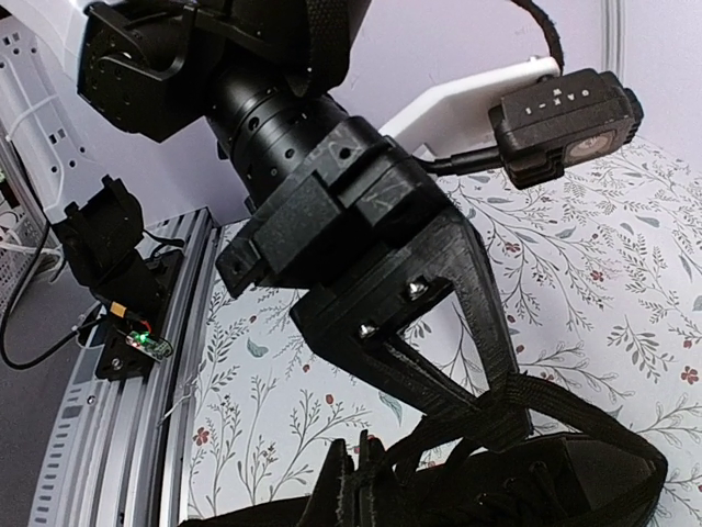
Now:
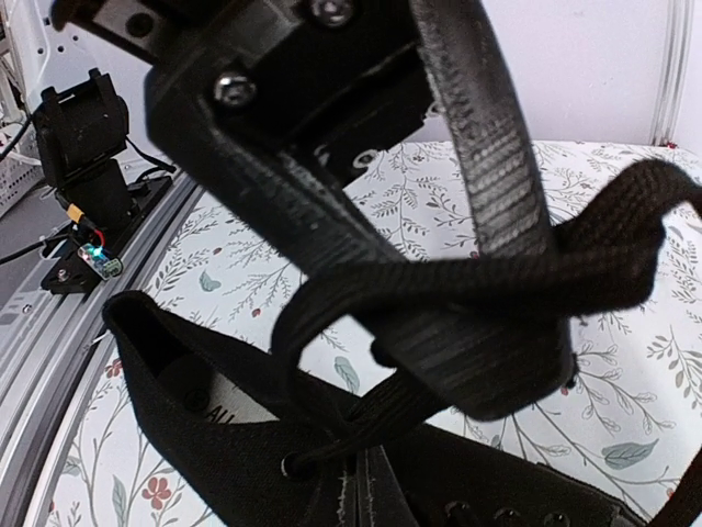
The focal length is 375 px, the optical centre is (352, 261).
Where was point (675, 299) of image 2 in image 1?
[628, 291]
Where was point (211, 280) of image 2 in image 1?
[257, 347]
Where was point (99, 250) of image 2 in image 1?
[145, 336]
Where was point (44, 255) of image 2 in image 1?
[81, 343]
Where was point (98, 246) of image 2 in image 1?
[143, 332]
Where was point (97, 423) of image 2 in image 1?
[203, 484]
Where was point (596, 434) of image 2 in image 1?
hidden
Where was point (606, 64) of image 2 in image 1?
hidden
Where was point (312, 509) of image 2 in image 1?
on the gripper
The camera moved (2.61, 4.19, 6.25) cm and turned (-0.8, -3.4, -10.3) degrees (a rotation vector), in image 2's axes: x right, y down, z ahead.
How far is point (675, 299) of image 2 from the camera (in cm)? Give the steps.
In image 1: (628, 291)
Lens distortion: too large to triangulate
Depth by eye ≈ 19.2 cm
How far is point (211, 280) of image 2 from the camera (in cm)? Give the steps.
In image 1: (257, 347)
Lens distortion: too large to triangulate
Depth by eye ≈ 25.5 cm
